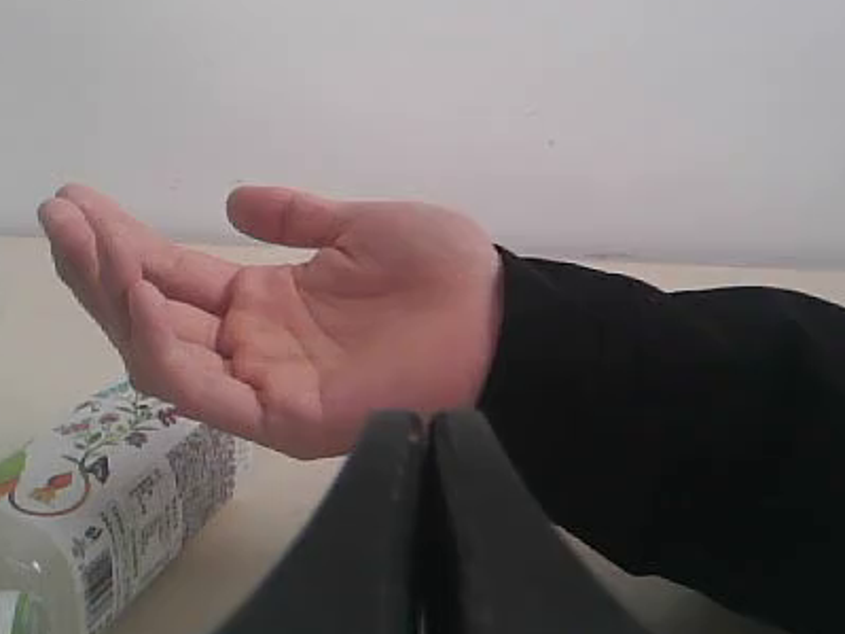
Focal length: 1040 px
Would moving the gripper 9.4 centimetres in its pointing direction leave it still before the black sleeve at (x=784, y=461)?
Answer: Yes
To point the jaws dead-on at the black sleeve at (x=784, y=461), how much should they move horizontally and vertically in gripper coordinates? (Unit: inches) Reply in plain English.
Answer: The sideways and vertical offset from the gripper's axis to the black sleeve at (x=784, y=461) is 4.0 inches right and 3.8 inches down.
